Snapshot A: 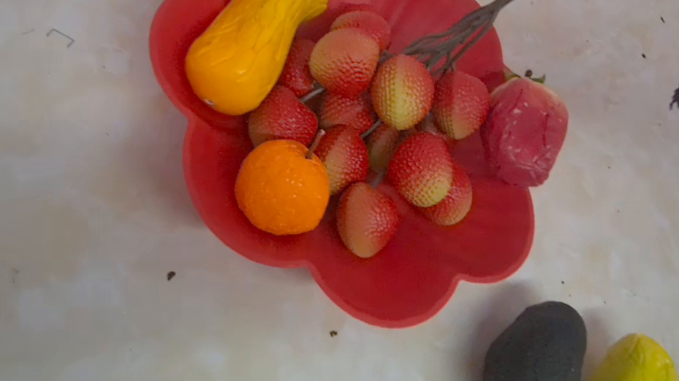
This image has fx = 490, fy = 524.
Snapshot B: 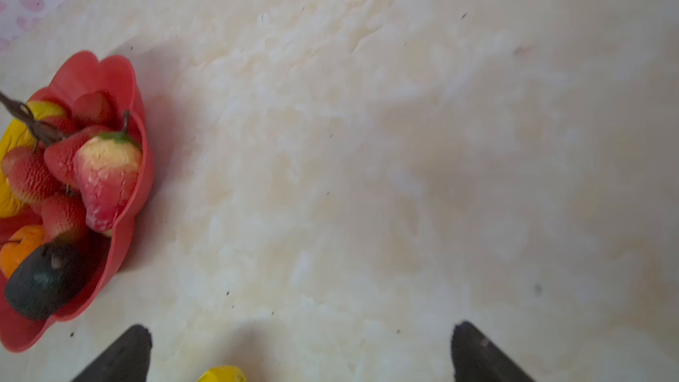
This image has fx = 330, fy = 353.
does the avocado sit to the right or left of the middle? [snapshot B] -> Left
